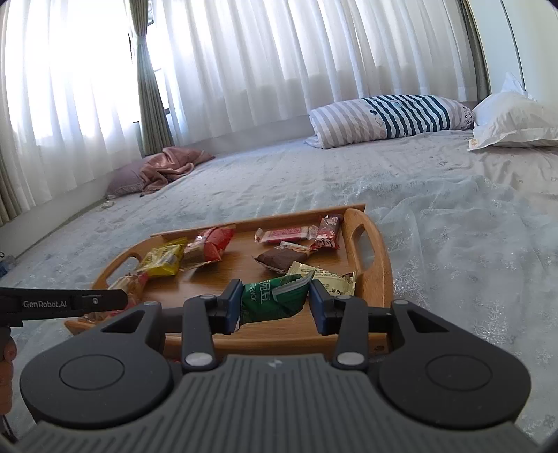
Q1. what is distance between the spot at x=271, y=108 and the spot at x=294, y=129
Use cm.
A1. 21

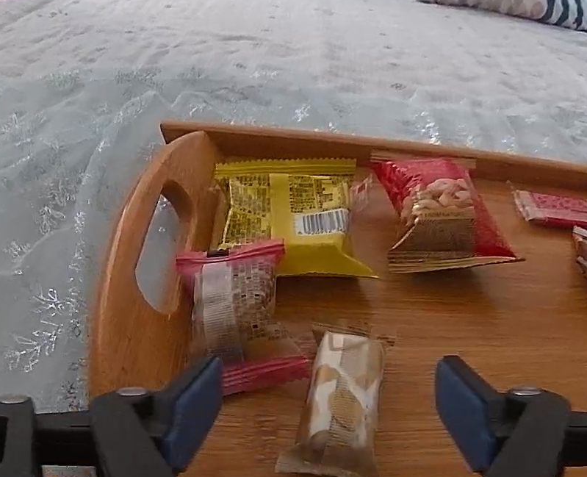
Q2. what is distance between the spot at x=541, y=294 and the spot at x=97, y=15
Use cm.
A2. 65

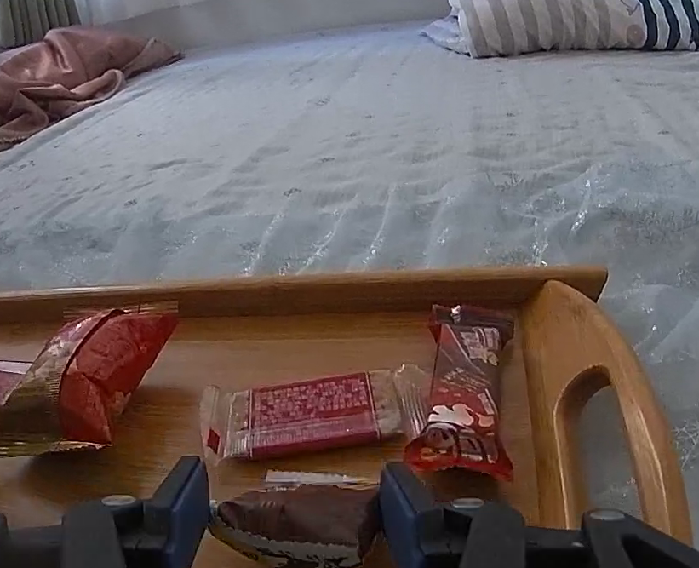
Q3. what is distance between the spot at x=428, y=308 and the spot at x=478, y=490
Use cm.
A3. 11

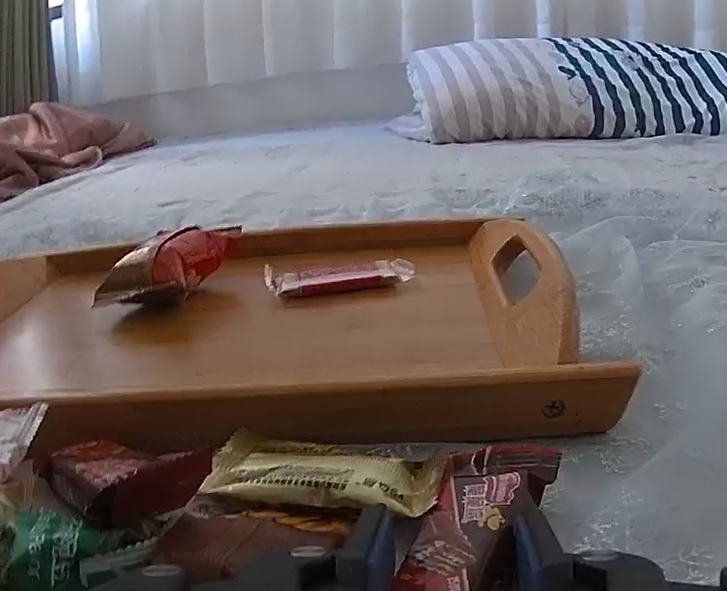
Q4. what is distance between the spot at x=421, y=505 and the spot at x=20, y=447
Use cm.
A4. 14

